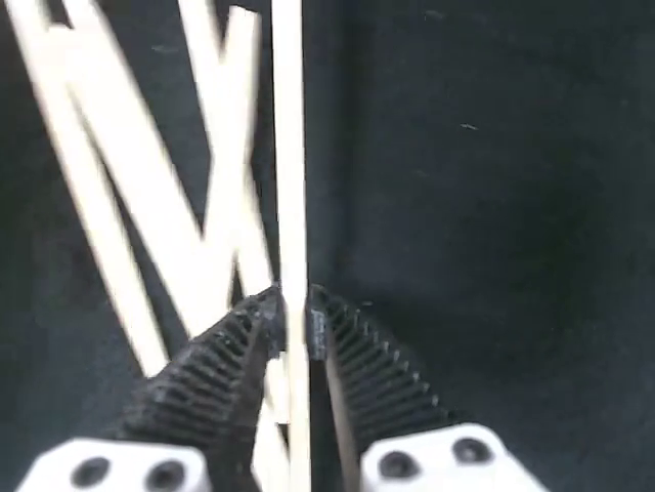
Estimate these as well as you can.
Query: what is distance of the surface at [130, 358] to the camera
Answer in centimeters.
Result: It's about 14.1 cm away.
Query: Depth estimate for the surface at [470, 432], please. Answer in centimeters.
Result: It's about 7.8 cm away.
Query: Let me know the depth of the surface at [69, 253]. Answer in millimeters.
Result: The camera is 134 mm from the surface at [69, 253].
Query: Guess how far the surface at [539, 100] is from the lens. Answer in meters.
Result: It's 0.136 m away.
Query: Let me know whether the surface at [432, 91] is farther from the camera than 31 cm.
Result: nope
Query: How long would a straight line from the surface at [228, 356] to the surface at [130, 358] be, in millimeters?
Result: Roughly 57 mm in a straight line.
